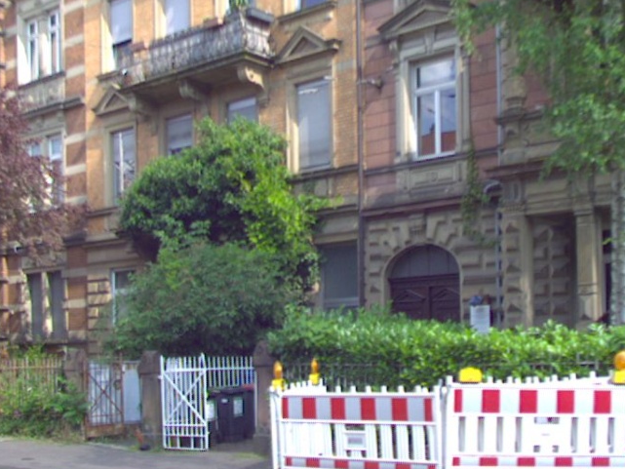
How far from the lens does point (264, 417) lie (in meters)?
13.8

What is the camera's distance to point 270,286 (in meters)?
18.8

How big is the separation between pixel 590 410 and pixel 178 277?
10.0 metres

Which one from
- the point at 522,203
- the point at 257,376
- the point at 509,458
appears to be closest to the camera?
the point at 509,458

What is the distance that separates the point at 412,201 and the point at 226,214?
4.04 meters

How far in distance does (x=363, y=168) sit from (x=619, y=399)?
11.0m

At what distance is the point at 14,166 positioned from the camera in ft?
70.3

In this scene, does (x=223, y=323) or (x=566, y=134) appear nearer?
(x=566, y=134)

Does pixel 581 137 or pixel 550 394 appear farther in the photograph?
pixel 581 137

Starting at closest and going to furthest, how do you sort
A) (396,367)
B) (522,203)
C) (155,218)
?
1. (396,367)
2. (522,203)
3. (155,218)

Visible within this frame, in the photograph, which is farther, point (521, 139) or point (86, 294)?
point (86, 294)

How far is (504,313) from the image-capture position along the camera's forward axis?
16154mm

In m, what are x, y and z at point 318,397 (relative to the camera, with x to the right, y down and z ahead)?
(0.07, 1.81, 11.04)

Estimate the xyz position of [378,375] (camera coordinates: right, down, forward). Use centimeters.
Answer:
(88, 182, 1275)

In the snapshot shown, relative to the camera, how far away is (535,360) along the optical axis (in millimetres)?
11418

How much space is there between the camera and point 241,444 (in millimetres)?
15948

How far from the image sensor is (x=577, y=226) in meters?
17.7

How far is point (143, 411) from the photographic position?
17.9 m

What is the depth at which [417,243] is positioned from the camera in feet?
64.4

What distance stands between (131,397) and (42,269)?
11.1 m

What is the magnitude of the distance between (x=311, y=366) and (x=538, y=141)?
216 inches

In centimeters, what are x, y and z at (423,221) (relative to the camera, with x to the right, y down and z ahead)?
(220, -22, 1956)

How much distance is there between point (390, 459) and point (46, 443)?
7.02m
